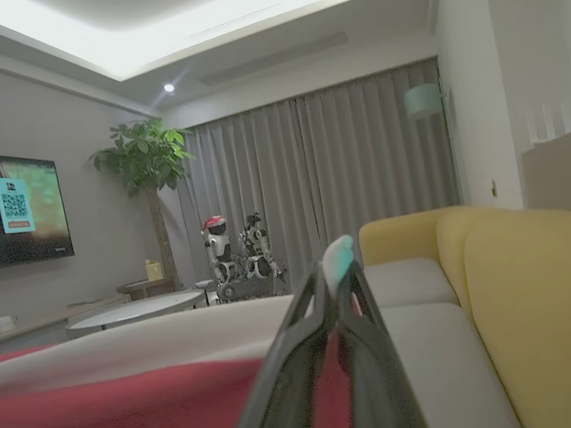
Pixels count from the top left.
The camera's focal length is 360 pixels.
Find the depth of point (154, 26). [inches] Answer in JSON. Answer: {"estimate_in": 122.9}
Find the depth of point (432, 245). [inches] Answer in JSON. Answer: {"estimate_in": 99.4}
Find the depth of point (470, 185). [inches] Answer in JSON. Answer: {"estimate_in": 105.3}
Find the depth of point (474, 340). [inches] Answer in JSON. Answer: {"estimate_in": 37.9}
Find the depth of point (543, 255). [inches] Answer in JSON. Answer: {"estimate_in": 21.2}
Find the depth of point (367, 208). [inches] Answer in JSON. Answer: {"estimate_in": 142.5}
